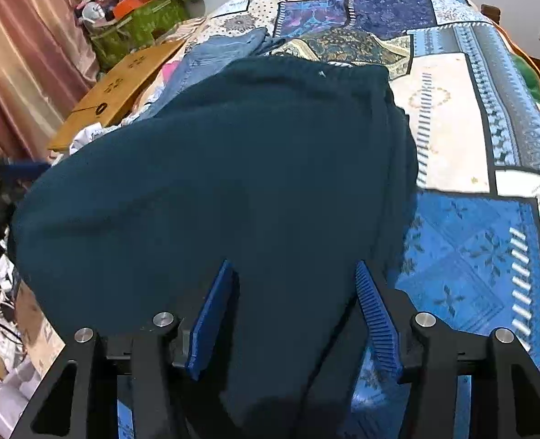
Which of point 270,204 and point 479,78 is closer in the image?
point 270,204

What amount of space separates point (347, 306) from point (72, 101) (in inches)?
76.57

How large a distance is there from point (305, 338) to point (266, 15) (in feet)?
2.571

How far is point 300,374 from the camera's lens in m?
0.113

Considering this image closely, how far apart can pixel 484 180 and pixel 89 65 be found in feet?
6.921

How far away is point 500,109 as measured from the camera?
207mm

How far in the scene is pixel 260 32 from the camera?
1.649ft

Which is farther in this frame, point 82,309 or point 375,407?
point 82,309

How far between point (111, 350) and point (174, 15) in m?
1.926

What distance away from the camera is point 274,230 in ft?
0.488

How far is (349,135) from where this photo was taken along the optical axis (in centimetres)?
17.8

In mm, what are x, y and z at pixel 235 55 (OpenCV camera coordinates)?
(-70, -309, 469)

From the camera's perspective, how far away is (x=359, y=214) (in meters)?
0.151

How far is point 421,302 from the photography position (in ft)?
0.463

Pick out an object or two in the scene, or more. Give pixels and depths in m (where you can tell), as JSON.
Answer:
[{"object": "patchwork bed cover", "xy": [472, 250], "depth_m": 0.149}, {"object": "curtain", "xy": [4, 32]}, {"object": "green bag", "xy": [136, 28], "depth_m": 1.215}]

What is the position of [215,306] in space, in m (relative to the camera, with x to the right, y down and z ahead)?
(-0.019, 0.030, 0.094)

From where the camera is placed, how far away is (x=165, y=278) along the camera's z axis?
0.461ft

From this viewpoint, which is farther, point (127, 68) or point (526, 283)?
point (127, 68)
